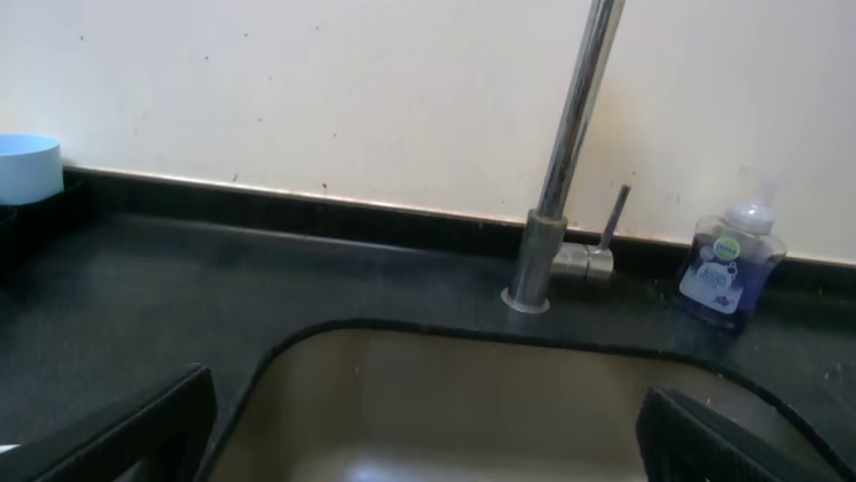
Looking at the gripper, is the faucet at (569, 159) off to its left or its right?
Right.
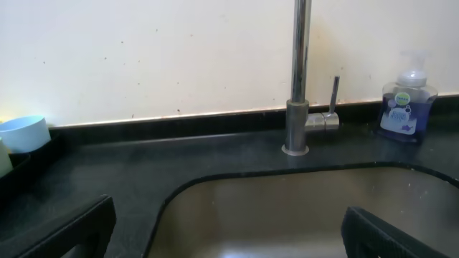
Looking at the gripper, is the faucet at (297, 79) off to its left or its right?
Right.
